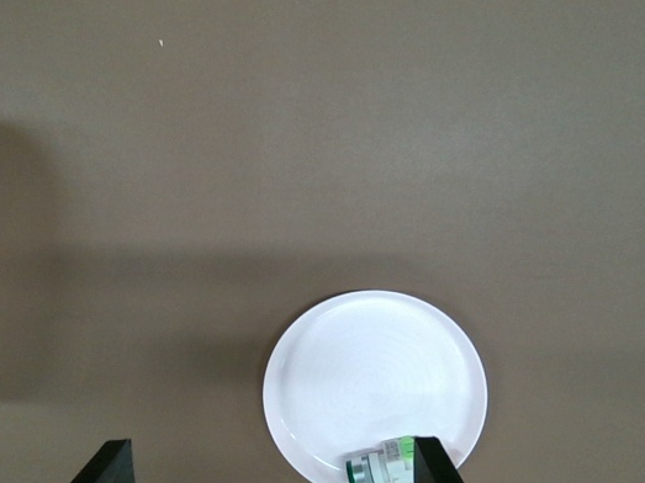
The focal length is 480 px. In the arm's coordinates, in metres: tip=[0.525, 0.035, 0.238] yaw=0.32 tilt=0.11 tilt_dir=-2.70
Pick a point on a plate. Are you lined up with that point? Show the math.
Plate: pixel (371, 367)
Where the gripper would land: (318, 310)
Gap right in the picture ≈ 0.044 m
Gap up in the picture ≈ -0.051 m
Picture right, in the arm's axes = (cos(yaw), sin(yaw)) = (cos(0.32), sin(0.32)) = (0.949, 0.315)
Picture up, in the arm's axes = (-sin(yaw), cos(yaw)) = (-0.315, 0.949)
Move = gap right * picture right + gap up * picture up = 0.044 * (0.949, 0.315) + (-0.051) * (-0.315, 0.949) = (0.058, -0.035) m
Target = tip + move = (0.525, 0.035) + (0.058, -0.035) = (0.583, 0.000) m
Length of the move = sqrt(0.058^2 + (-0.035)^2) = 0.068 m
Lined up (within 0.02 m)? 0.068 >= 0.02, so no
